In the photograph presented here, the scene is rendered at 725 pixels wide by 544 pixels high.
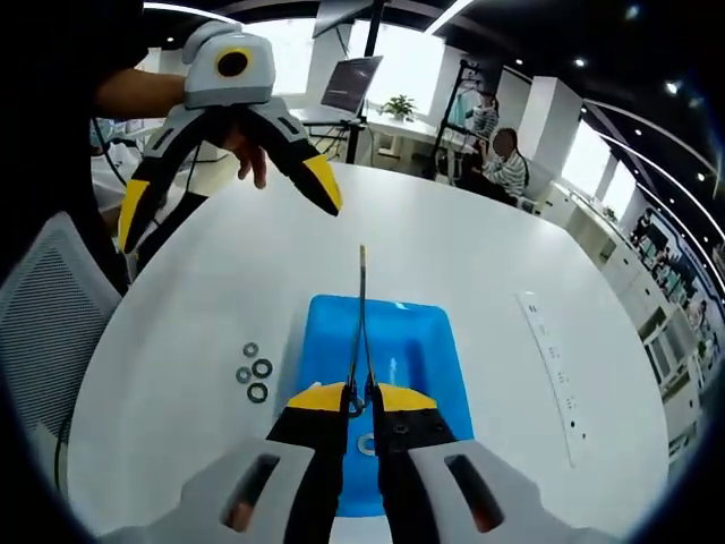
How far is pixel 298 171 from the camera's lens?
158 millimetres

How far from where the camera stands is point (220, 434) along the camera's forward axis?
0.449 ft

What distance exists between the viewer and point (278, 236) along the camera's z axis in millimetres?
334

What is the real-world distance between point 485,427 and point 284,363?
204 millimetres

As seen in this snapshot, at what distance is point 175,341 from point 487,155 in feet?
7.551

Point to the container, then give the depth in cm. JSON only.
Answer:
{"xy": [419, 340], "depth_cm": 23.0}

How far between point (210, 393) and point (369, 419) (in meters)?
0.141

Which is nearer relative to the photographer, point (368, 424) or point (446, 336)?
point (368, 424)

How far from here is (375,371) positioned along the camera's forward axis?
210 millimetres

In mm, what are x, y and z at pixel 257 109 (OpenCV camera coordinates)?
(-88, -139, 148)

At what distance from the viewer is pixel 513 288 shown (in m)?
0.349

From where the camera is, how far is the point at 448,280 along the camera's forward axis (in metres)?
0.329

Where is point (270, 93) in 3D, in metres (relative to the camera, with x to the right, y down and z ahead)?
(-0.078, -0.153, 0.144)

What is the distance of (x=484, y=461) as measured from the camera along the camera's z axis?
45 mm

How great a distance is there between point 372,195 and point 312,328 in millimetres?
385

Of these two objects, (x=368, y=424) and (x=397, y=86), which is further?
(x=397, y=86)

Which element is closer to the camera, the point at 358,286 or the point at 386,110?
the point at 358,286

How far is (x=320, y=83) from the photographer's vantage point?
2890 mm
